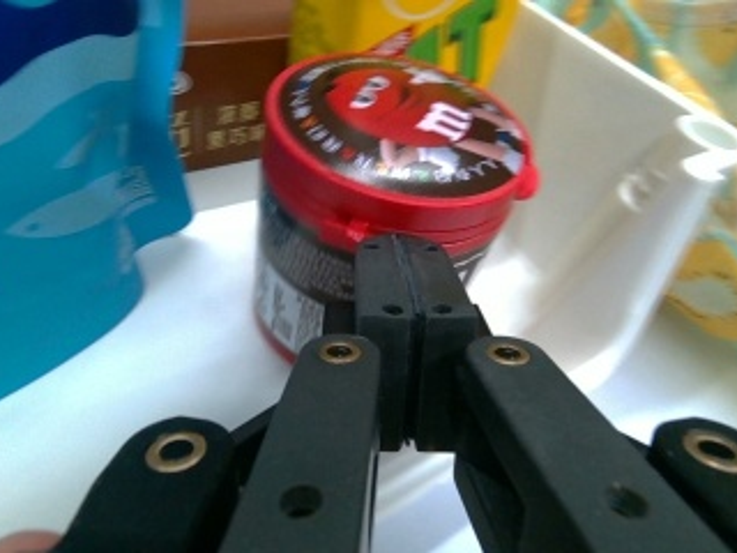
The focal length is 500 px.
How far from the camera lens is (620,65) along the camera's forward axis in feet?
0.502

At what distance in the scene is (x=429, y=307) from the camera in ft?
0.252

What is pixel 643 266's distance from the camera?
0.436 ft

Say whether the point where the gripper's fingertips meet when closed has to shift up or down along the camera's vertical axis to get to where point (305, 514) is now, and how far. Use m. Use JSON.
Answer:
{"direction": "down", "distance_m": 0.021}

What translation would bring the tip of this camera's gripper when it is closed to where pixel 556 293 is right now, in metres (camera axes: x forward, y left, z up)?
(0.062, -0.057, -0.004)

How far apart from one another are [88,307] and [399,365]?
0.100m

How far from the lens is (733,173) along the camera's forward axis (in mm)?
138

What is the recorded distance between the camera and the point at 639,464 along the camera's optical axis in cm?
5.2

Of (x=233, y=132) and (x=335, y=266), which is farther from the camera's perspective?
(x=233, y=132)

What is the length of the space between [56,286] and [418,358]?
95 millimetres

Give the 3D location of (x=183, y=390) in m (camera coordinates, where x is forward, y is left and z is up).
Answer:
(0.143, 0.053, -0.033)

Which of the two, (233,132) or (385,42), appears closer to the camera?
(385,42)

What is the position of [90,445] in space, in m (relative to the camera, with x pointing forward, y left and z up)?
(0.128, 0.072, -0.044)

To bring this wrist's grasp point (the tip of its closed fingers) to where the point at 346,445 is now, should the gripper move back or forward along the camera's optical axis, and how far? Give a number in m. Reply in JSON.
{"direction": "back", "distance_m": 0.057}

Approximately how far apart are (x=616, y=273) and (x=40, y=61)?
14.4cm

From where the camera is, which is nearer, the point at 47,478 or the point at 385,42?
the point at 47,478

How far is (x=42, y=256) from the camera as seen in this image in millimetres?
113

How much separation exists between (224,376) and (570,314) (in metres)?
0.108

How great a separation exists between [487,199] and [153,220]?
11.3cm

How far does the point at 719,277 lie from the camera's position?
0.166m

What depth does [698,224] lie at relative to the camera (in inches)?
4.92

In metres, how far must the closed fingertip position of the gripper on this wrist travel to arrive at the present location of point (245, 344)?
0.068

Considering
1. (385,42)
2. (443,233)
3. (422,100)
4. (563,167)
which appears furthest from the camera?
(563,167)

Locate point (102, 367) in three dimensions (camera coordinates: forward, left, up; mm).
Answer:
(142, 77, -26)

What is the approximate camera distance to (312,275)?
0.111m

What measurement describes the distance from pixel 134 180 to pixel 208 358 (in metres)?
0.057

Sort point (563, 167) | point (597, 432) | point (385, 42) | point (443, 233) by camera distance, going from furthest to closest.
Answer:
point (563, 167)
point (385, 42)
point (443, 233)
point (597, 432)
